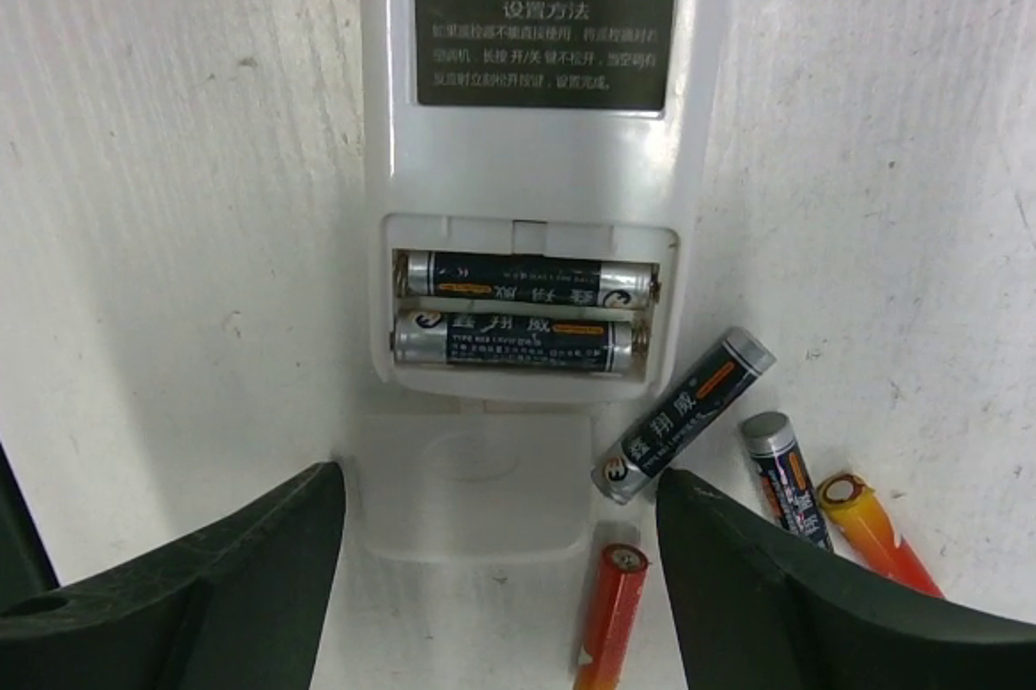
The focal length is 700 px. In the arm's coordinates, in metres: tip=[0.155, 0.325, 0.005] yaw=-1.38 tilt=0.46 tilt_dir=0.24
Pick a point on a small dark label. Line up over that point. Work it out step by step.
Small dark label: at (501, 43)
Spot straight below the gripper: (497, 479)
Offset right in the image ≈ 0.001 m
Offset up in the image ≈ 0.083 m
Image right, in the arm's axes = (cos(yaw), sin(yaw)) = (cos(-1.38), sin(-1.38)) = (0.190, -0.982)
Image up, in the arm's axes = (-sin(yaw), cos(yaw)) = (0.982, 0.190)
Move = offset right × image right + offset up × image up = 0.001 × (0.190, -0.982) + 0.083 × (0.982, 0.190) = (0.082, 0.015) m
Target = tip + move = (0.155, 0.325) + (0.082, 0.015) = (0.237, 0.340) m
Length of the move = √(0.082² + 0.015²) = 0.083 m
Lined up before moving (within 0.02 m)? 0.083 ≥ 0.02, so no
